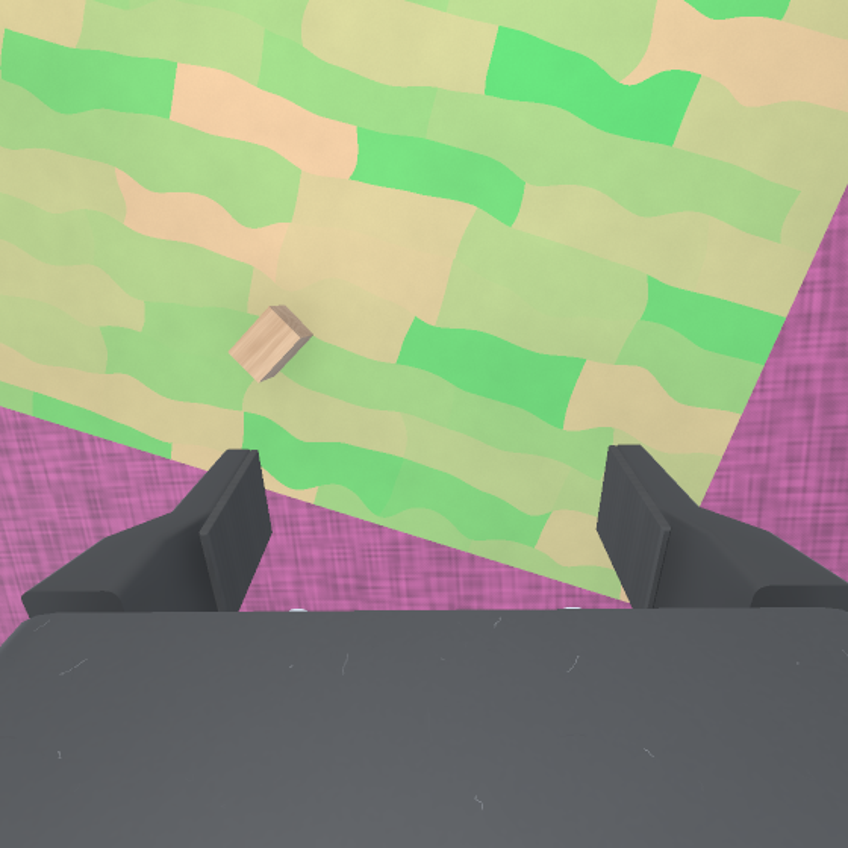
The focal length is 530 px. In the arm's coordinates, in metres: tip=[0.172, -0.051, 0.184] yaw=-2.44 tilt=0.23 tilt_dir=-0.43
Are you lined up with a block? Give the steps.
Block: at (270, 342)
Spot straight below the gripper: (463, 376)
Error right in the image: about -0.093 m
Error up in the image: about 0.020 m
Image right, in the arm's axes = (cos(yaw), sin(yaw)) = (cos(-2.44), sin(-2.44)) = (-0.764, -0.645)
Image up, in the arm's axes = (-sin(yaw), cos(yaw)) = (0.645, -0.764)
Move = error right * image right + error up * image up = -0.093 * (-0.764, -0.645) + 0.020 * (0.645, -0.764) = (0.084, 0.045) m
Target = tip + move = (0.172, -0.051) + (0.084, 0.045) = (0.256, -0.006) m
Distance to move = sqrt(0.084^2 + 0.045^2) = 0.095 m
Lined up (within 0.02 m)? 0.095 >= 0.02, so no
